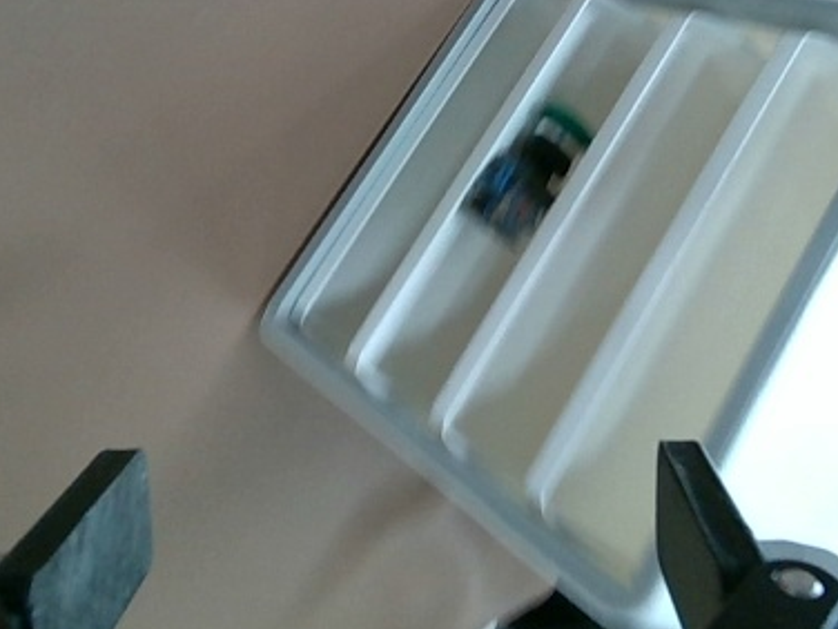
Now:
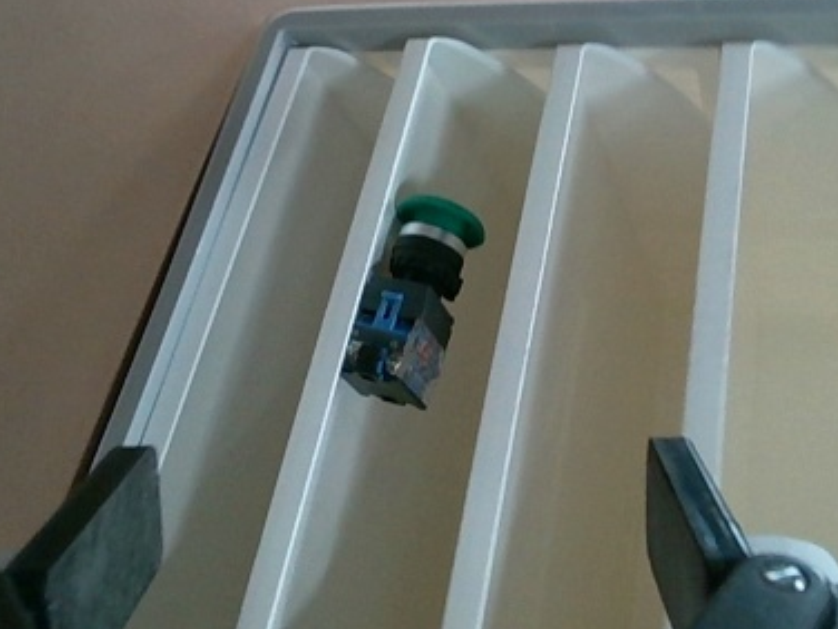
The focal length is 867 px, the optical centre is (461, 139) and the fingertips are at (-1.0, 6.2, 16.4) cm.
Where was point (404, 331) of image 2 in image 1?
[507, 186]
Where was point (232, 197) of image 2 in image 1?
[439, 87]
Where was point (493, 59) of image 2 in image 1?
[635, 13]
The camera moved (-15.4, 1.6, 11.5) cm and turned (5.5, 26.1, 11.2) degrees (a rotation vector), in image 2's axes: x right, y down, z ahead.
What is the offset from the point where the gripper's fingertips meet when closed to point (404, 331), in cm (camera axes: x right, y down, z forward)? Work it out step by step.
Match in image 1: (507, 186)
Lens distortion: small
With the camera's turn undone = (507, 186) rotated by (-5.5, -26.1, -11.2) degrees = (111, 309)
Shift in x = 111 - 404 = -293 px
Pixels from centre = 111 - 461 = -350 px
Depth = (focal length * move right - pixels from centre * move ahead) / shift = (867 * (-15.4) - (-350) * 11.5) / (-293) = (-13351.8 - (-4025)) / (-293) = -9326.8 / (-293) = 31.8 cm
Right of the camera = (x - centre x) * depth / focal length = (404 - 461) * 31.8 / 867 = -2.1 cm
Down from the camera = (y - centre y) * depth / focal length = (331 - 139) * 31.8 / 867 = 7.0 cm
Offset = (right, down, depth) - fingertips = (-2.1, 7.0, 31.8) - (-1.0, 6.2, 16.4) = (-1.1, 0.8, 15.4) cm
Is that point where the fingertips would close? no
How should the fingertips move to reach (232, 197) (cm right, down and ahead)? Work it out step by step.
Match in image 1: (439, 87)
Lens distortion: small
With the camera's turn undone = (439, 87) rotated by (-5.5, -26.1, -11.2) degrees = (9, 218)
Shift in x = 9 - 232 = -223 px
Pixels from centre = 9 - 461 = -452 px
Depth = (focal length * move right - pixels from centre * move ahead) / shift = (867 * (-15.4) - (-452) * 11.5) / (-223) = (-13351.8 - (-5198)) / (-223) = -8153.8 / (-223) = 36.6 cm
Right of the camera = (x - centre x) * depth / focal length = (232 - 461) * 36.6 / 867 = -9.7 cm
Down from the camera = (y - centre y) * depth / focal length = (197 - 139) * 36.6 / 867 = 2.4 cm
Offset = (right, down, depth) - fingertips = (-9.7, 2.4, 36.6) - (-1.0, 6.2, 16.4) = (-8.7, -3.8, 20.2) cm
Is that point where the fingertips would close? no
